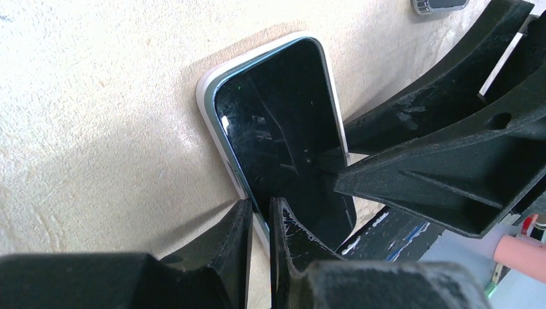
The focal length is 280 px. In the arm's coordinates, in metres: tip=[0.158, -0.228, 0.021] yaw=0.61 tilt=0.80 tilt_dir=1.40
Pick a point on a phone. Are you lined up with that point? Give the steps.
Phone: at (266, 96)
Where the gripper would land if it went straight down: (262, 203)
Offset right in the image ≈ -0.001 m
Offset up in the image ≈ 0.057 m
Image right, in the arm's axes = (cos(yaw), sin(yaw)) = (cos(0.61), sin(0.61)) = (0.820, 0.573)
Image up, in the arm's axes = (-sin(yaw), cos(yaw)) = (-0.573, 0.820)
Move = offset right · image right + offset up · image up = -0.001 · (0.820, 0.573) + 0.057 · (-0.573, 0.820) = (-0.033, 0.046) m
New position = tip + move = (0.158, -0.228) + (-0.033, 0.046) = (0.125, -0.182) m
Length of the move = √((-0.033)² + 0.046²) = 0.057 m
Lined up (within 0.02 m)? 0.057 ≥ 0.02, so no
